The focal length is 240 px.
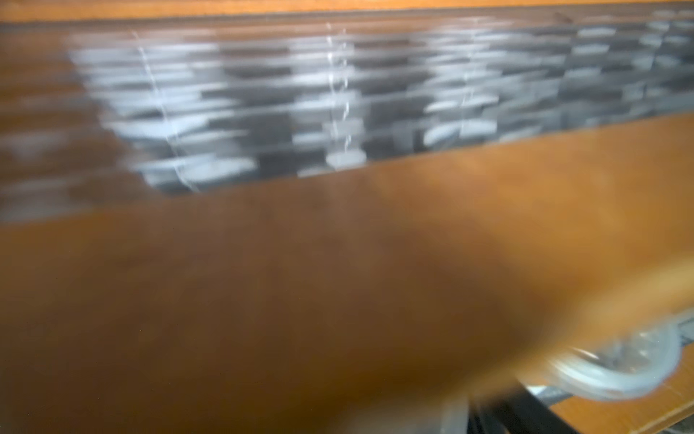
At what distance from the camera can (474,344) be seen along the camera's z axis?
3.30 inches

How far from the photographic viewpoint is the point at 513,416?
0.201ft

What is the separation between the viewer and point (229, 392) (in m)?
0.07

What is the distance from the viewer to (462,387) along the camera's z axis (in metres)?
0.08

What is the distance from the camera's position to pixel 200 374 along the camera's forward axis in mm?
75

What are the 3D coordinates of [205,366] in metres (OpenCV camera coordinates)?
(-0.043, 0.046, 0.077)

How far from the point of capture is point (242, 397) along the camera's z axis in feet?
0.24

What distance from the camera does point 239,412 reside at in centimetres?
7.0

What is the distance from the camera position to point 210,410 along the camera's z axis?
0.07 meters

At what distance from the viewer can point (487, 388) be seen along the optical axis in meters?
0.07
